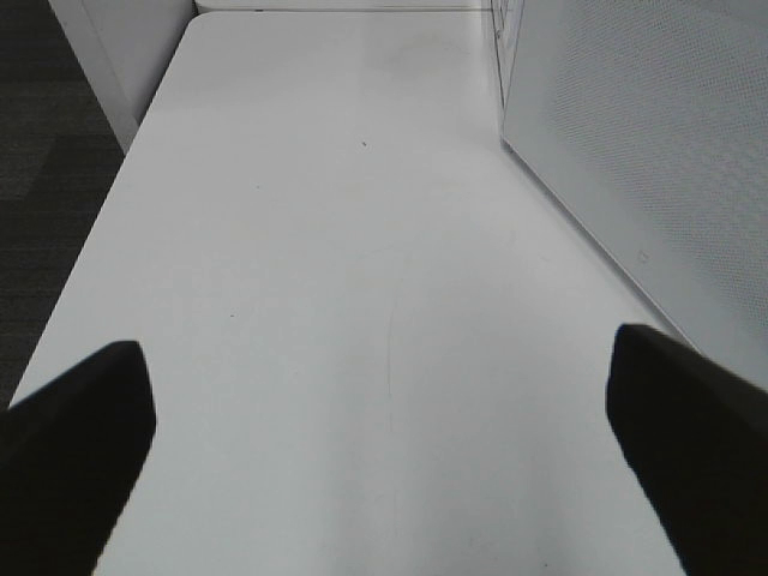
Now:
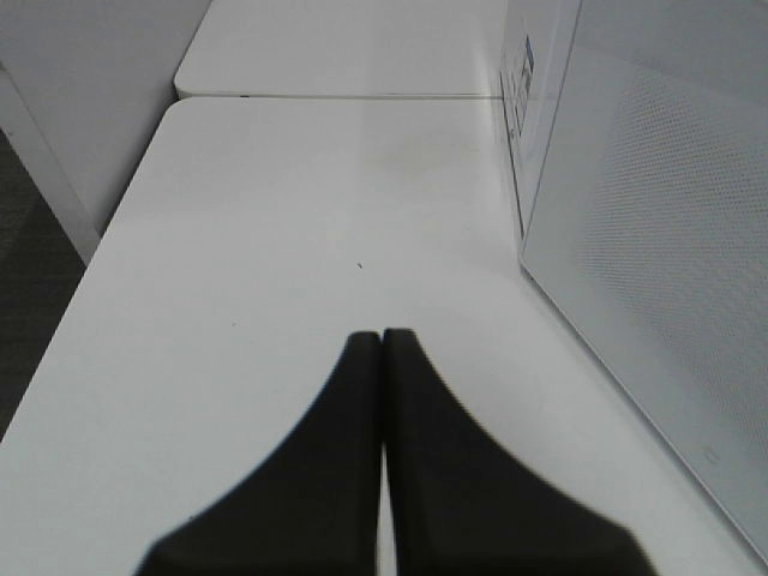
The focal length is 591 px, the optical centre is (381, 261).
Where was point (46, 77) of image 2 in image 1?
out of view
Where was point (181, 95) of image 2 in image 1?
[201, 10]
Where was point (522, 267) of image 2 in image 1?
[503, 141]
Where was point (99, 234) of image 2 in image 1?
[137, 122]
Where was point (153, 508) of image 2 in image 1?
[200, 311]
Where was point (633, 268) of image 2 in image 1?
[586, 113]
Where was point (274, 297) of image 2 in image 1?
[291, 167]
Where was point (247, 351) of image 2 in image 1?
[270, 206]
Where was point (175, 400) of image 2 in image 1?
[213, 240]
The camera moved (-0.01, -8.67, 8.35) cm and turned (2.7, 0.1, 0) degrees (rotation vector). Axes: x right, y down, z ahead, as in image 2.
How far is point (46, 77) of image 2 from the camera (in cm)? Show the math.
In image 1: out of view, so can't triangulate
Depth by eye ≈ 44.0 cm
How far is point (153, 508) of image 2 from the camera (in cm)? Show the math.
In image 1: (200, 311)
Lens distortion: small
Corrected for the turn = (200, 311) rotated by (-2.7, -0.1, 0) degrees = (198, 339)
Parallax in y = 339 - 508 = -169 px
Pixels from centre = 339 - 261 = 78 px
Depth = (focal length × move down - pixels from centre × move ahead) / parallax = (591 × (-8.67) - 78 × 8.35) / (-169) = (-5123.97 - 651.3) / (-169) = -5775.27 / (-169) = 34.2 cm
